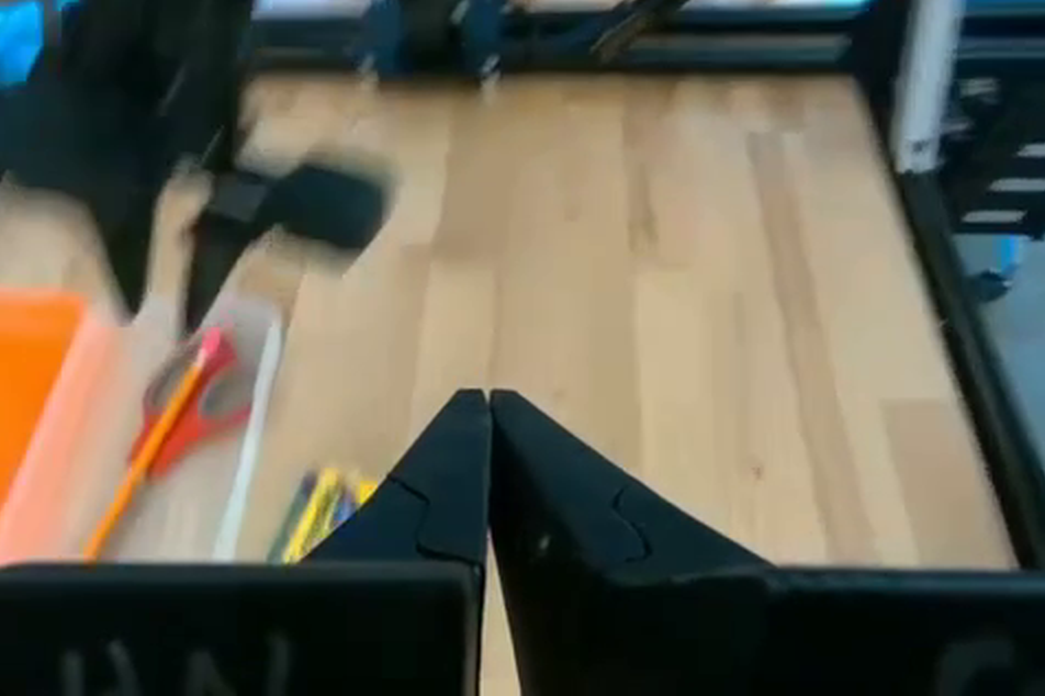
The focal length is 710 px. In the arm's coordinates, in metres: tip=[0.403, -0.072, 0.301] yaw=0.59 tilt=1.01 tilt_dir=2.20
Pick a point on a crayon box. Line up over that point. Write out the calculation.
Crayon box: pixel (315, 510)
Going straight down, the gripper lands: below the image
Offset right in the image ≈ -0.084 m
Offset up in the image ≈ 0.099 m
Image right, in the arm's axes = (cos(yaw), sin(yaw)) = (cos(0.59), sin(0.59)) = (0.831, 0.556)
Image up, in the arm's axes = (-sin(yaw), cos(yaw)) = (-0.556, 0.831)
Move = offset right × image right + offset up × image up = -0.084 × (0.831, 0.556) + 0.099 × (-0.556, 0.831) = (-0.125, 0.036) m
Goal = tip + move = (0.403, -0.072) + (-0.125, 0.036) = (0.278, -0.036) m
Length of the move = √((-0.125)² + 0.036²) = 0.130 m
Lined up before the move (within 0.02 m)? 0.130 ≥ 0.02, so no
